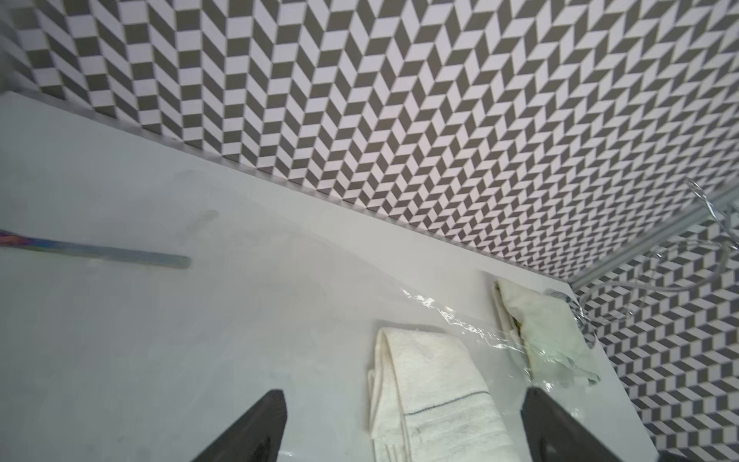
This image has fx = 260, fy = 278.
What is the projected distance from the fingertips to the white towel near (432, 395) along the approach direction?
16.1 centimeters more.
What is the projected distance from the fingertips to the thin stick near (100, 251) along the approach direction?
17.6 centimeters more.
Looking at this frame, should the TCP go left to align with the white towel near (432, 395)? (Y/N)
N
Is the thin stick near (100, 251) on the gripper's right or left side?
Left for the thin stick near (100, 251).
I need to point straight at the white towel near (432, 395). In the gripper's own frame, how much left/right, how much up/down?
Shift 7.1 centimeters to the right and 25.0 centimeters down.
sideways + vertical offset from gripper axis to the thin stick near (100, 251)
The in-plane displacement from the gripper axis to the thin stick near (100, 251) amounts to 29.7 centimeters to the left and 4.8 centimeters down.
